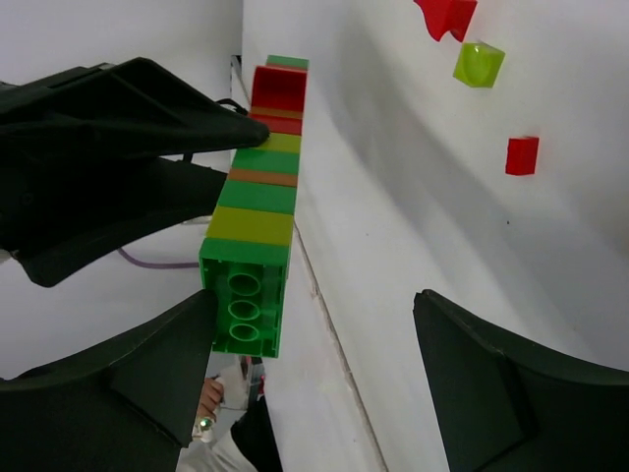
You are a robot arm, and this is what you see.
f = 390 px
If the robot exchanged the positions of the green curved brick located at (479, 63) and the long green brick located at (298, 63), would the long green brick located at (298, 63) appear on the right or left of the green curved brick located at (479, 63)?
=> right
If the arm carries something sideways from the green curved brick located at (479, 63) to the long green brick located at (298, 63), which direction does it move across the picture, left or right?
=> left
